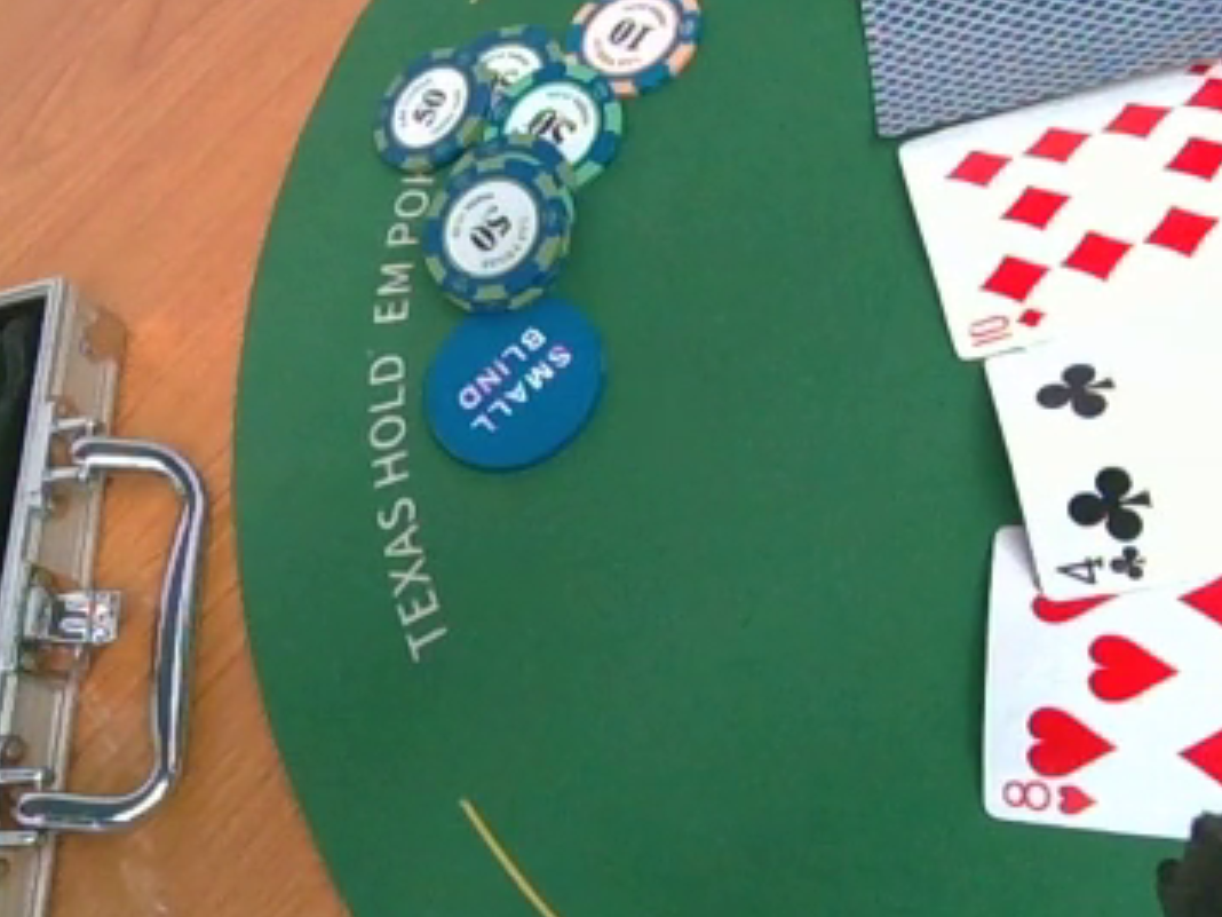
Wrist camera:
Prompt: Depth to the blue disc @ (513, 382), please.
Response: 34.2 cm

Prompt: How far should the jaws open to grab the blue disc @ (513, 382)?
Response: 4.7 cm

